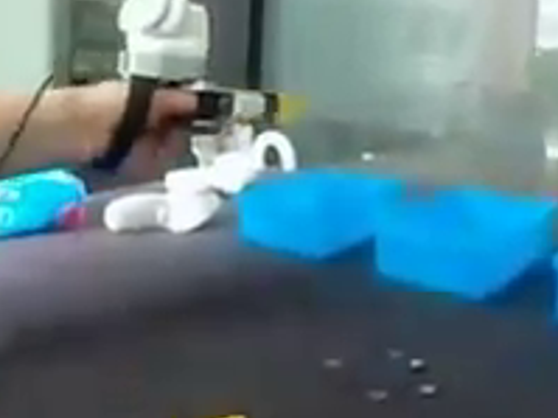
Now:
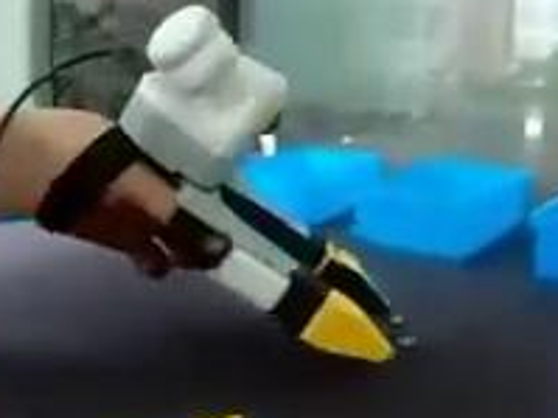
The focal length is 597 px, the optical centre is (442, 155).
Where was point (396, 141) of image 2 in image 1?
[417, 162]
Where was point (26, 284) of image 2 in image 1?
[40, 295]
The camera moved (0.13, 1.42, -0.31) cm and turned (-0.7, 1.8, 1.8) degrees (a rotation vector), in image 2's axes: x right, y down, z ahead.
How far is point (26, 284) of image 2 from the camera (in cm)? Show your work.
Same point in image 1: (40, 295)
Lens distortion: too large to triangulate
Estimated depth ≈ 37.3 cm
